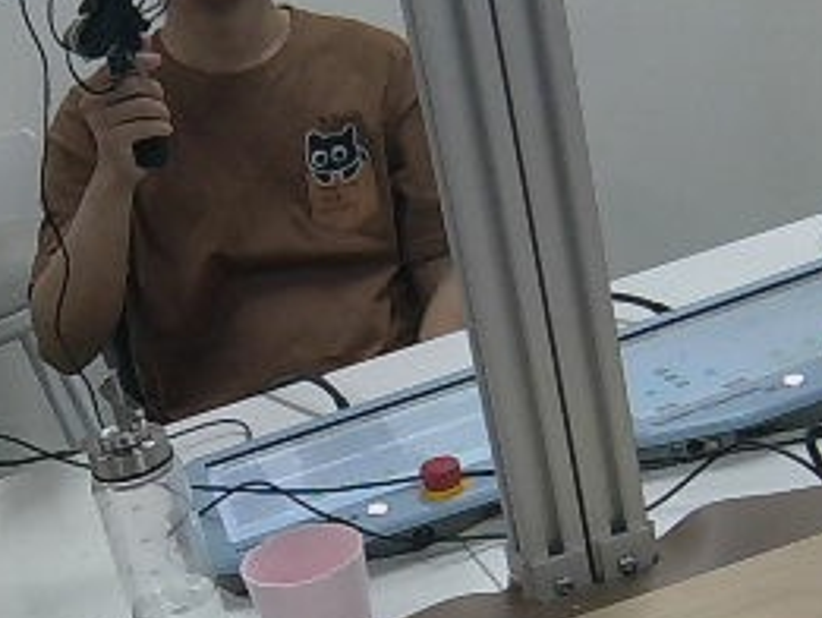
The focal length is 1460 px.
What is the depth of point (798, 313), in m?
1.157
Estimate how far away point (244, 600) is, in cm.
102.9
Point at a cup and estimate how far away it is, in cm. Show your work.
Position in the image: (307, 575)
Opposite edges: (259, 610), (366, 564)
Size in the image = √((366 − 259)² + (610 − 564)²) = 116 px
True size ≈ 6.8 cm
Depth = focal length × true size ÷ size in the image = 1460 × 6.8 ÷ 116 = 85.6 cm
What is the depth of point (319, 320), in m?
1.653
